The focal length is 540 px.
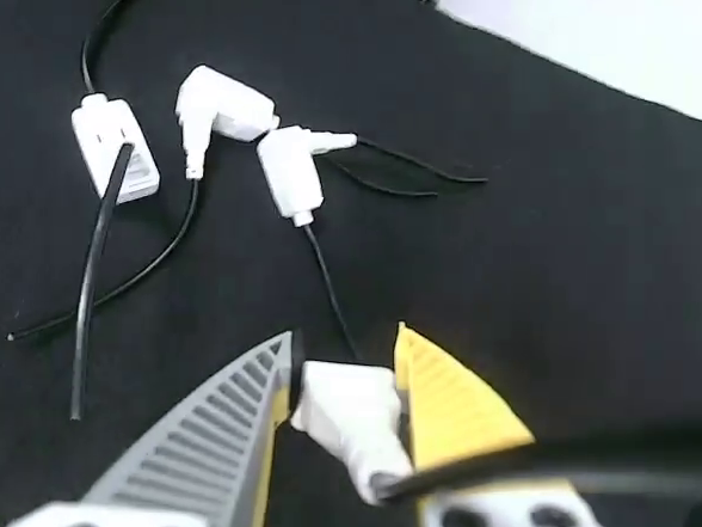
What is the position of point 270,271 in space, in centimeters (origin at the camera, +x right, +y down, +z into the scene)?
(-4.9, 0.5, 32.7)

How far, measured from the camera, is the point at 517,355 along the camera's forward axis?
40.1 cm

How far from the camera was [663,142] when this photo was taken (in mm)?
537

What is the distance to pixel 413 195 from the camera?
1.263ft

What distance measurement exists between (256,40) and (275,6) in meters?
0.031

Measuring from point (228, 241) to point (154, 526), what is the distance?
0.255 m

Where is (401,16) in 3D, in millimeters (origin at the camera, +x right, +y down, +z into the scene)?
(39, -189, 415)

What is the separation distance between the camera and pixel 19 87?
0.284 metres

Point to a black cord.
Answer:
(121,172)

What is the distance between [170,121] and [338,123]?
112mm

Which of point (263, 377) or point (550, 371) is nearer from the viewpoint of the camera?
point (263, 377)

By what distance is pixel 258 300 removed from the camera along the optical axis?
320 millimetres

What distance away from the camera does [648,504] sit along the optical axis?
0.430 meters

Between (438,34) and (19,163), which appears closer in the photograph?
(19,163)

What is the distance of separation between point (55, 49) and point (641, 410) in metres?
0.490

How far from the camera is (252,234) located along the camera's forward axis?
326mm

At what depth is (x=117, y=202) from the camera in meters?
0.290

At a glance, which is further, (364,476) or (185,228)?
(185,228)

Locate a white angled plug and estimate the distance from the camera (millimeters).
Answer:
(221, 103), 302 millimeters
